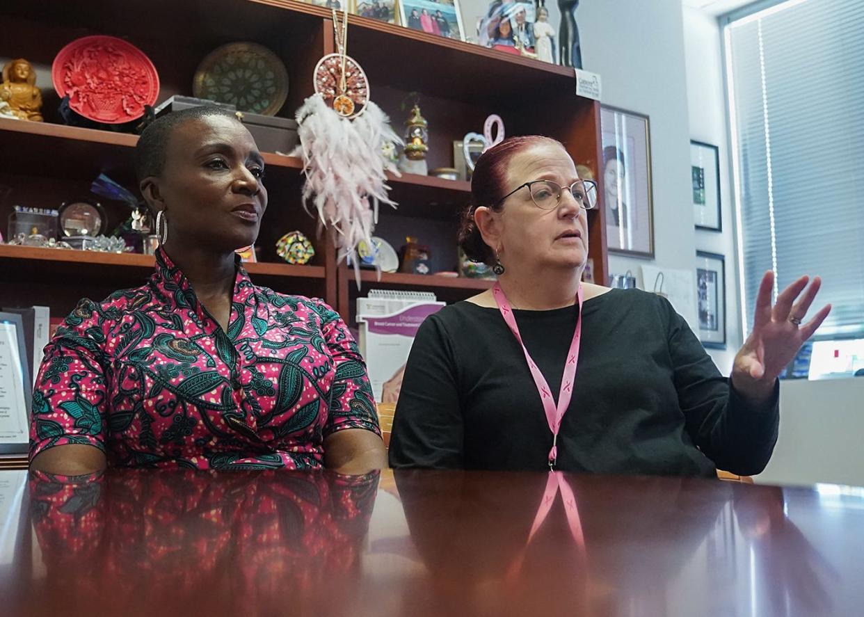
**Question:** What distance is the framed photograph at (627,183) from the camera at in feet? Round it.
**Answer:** That's 12 feet.

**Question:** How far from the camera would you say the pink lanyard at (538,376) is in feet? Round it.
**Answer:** About 7 feet from the camera.

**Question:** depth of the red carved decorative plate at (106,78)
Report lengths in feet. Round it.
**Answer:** Its depth is about 9 feet.

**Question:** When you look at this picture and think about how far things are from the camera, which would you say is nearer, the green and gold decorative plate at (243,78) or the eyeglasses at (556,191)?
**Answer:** the eyeglasses

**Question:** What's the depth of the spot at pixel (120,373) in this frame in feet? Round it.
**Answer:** 7 feet.

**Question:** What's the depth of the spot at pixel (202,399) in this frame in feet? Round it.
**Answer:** The camera is 7 feet from the spot at pixel (202,399).

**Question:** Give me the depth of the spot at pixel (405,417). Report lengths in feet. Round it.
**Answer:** The camera is 7 feet from the spot at pixel (405,417).

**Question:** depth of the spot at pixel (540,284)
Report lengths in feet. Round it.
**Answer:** 7 feet.

